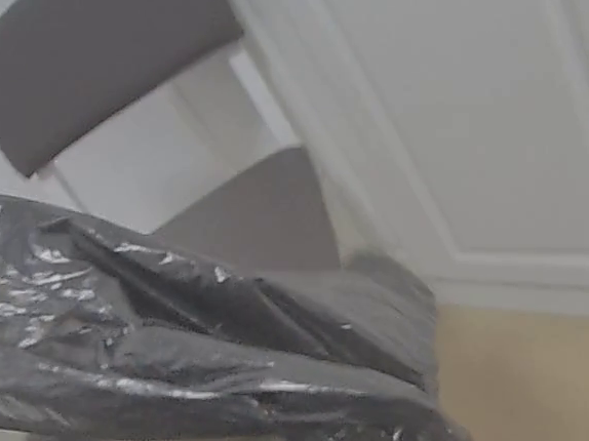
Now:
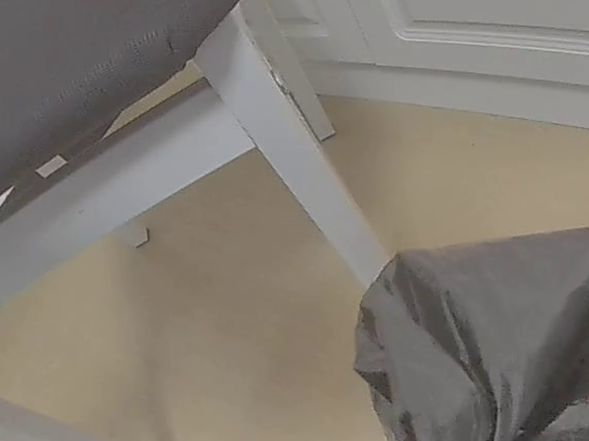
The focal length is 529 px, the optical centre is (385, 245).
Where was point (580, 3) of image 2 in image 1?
[573, 232]
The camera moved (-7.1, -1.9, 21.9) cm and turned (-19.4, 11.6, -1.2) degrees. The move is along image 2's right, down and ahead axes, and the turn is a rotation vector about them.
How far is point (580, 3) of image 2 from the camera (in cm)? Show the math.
Match in image 1: (573, 232)
Lens distortion: too large to triangulate
Estimated depth ≈ 46.1 cm
